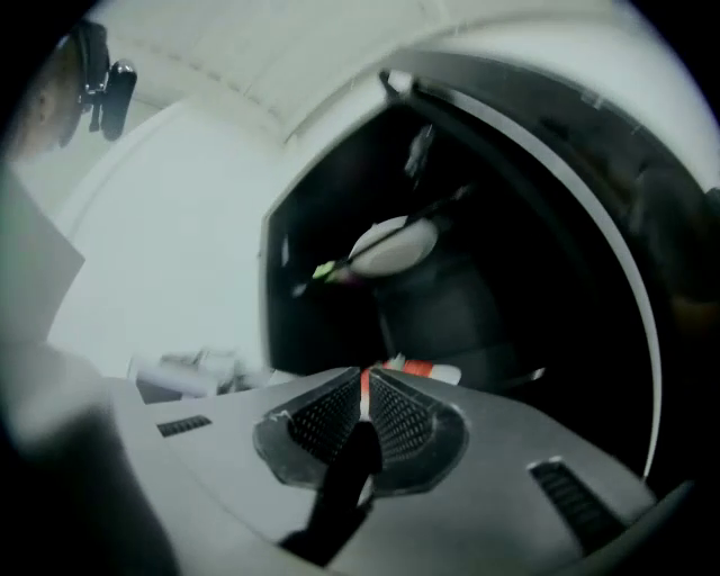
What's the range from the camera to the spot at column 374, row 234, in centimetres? 25.9 cm
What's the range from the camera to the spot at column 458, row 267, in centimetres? 39.3 cm
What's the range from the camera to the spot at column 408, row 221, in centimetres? 23.6 cm
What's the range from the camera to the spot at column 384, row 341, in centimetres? 47.1 cm
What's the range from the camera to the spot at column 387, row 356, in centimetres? 45.6 cm
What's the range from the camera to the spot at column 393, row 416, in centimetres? 8.0 cm
